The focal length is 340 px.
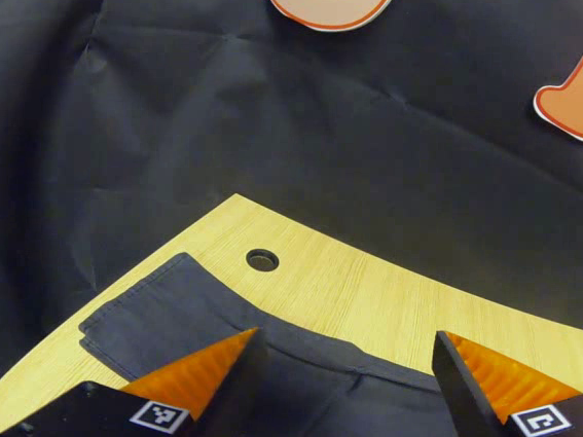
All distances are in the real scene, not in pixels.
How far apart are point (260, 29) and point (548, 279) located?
692 millimetres

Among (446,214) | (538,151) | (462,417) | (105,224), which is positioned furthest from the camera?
(105,224)

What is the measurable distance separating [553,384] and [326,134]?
48.0 cm

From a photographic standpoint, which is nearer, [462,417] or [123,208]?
[462,417]

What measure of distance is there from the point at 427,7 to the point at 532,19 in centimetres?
13.3

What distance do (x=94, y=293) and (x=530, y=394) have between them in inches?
37.47

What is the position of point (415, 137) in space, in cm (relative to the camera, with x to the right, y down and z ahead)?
(17.4, -13.1, 42.9)

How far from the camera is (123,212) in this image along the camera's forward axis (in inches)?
28.18

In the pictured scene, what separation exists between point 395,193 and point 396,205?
2.5 centimetres

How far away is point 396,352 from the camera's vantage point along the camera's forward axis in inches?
16.39

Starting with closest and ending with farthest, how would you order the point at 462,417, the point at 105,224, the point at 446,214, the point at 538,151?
the point at 462,417, the point at 538,151, the point at 446,214, the point at 105,224

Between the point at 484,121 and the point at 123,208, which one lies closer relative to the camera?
the point at 484,121

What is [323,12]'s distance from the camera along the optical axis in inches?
14.14

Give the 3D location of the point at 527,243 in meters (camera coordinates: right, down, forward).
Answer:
(0.383, 0.053, 0.438)

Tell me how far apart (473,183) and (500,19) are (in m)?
0.272

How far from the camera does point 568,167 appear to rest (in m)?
0.329

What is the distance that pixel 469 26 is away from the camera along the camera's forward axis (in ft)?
0.946

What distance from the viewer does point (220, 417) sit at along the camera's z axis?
0.088m

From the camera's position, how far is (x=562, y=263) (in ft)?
1.379

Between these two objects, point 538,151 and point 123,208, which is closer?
point 538,151

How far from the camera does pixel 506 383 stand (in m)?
0.084

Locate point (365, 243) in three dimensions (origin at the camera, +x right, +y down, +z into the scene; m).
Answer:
(0.139, 0.054, 0.610)

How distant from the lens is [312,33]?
15.65 inches
